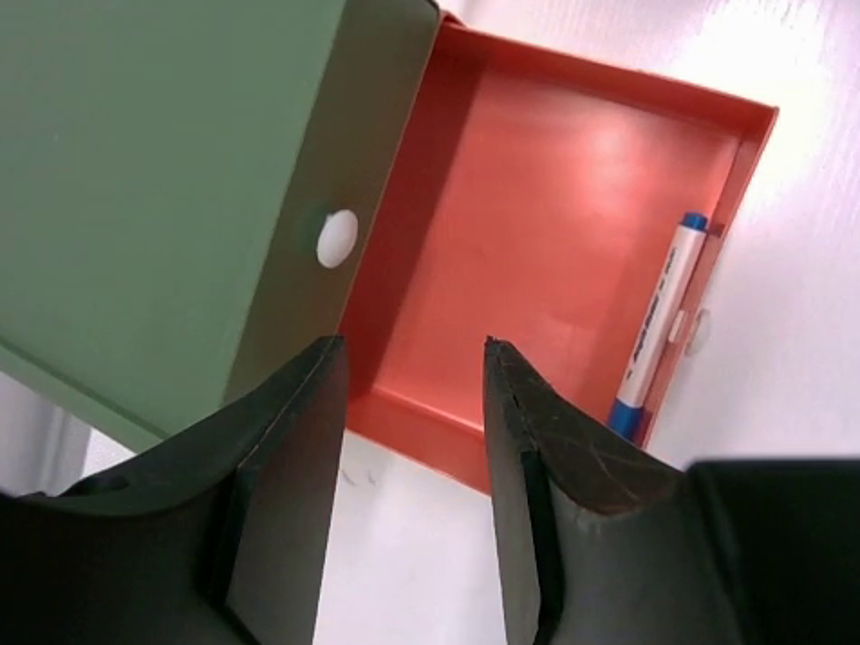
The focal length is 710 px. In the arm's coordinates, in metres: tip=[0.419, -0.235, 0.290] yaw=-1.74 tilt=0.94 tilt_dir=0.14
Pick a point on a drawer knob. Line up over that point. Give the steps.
Drawer knob: pixel (338, 232)
Where the gripper would land: (594, 308)
Error right in the picture ≈ -0.064 m
Error up in the picture ≈ 0.033 m
Picture right, in the arm's axes = (cos(yaw), sin(yaw)) = (cos(-1.74), sin(-1.74)) = (-0.168, -0.986)
Picture up, in the arm's axes = (-sin(yaw), cos(yaw)) = (0.986, -0.168)
Move = error right × picture right + error up × picture up = -0.064 × (-0.168, -0.986) + 0.033 × (0.986, -0.168) = (0.043, 0.058) m
New position = tip + move = (0.419, -0.235) + (0.043, 0.058) = (0.462, -0.177) m
Length of the move = √(0.043² + 0.058²) = 0.072 m
Lined up to begin with (within 0.02 m)? 0.072 ≥ 0.02, so no
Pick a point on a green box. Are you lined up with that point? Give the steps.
Green box: pixel (134, 85)
Where the gripper would land: (594, 308)
Error right in the picture ≈ -0.125 m
Error up in the picture ≈ 0.082 m
Picture right, in the arm's axes = (cos(yaw), sin(yaw)) = (cos(-1.74), sin(-1.74)) = (-0.168, -0.986)
Picture up, in the arm's axes = (-sin(yaw), cos(yaw)) = (0.986, -0.168)
Move = error right × picture right + error up × picture up = -0.125 × (-0.168, -0.986) + 0.082 × (0.986, -0.168) = (0.102, 0.109) m
New position = tip + move = (0.419, -0.235) + (0.102, 0.109) = (0.521, -0.126) m
Length of the move = √(0.102² + 0.109²) = 0.149 m
Lined up (within 0.02 m)? 0.149 ≥ 0.02, so no
